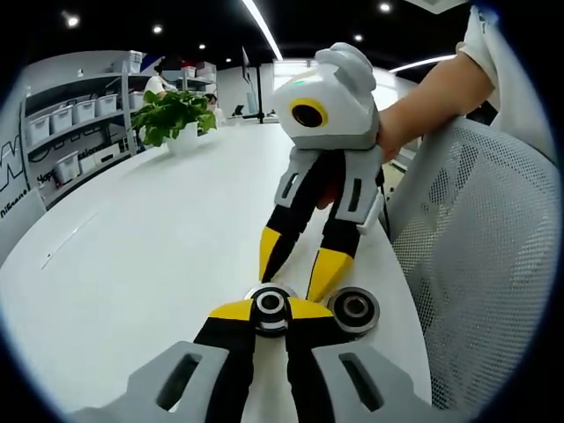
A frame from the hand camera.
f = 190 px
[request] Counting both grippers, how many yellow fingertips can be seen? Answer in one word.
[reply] Four
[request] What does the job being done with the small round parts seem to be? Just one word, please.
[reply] Stacking
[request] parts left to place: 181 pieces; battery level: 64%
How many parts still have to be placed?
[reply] There are 181 pieces left to place.
[request] camera to the spot at (320,312) distance pls
[reply] about 3.5 inches
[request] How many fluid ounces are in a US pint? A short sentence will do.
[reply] A US pint holds 16 US fluid ounces.
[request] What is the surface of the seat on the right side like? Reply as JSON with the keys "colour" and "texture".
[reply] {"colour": "grey", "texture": "mesh with many small holes"}
[request] Looking at this photo, what's the depth of the wheel at (269,302)?
[reply] about 5.0 inches
[request] From where this photo was taken, how far away is the spot at (399,331)?
[reply] about 4.2 inches
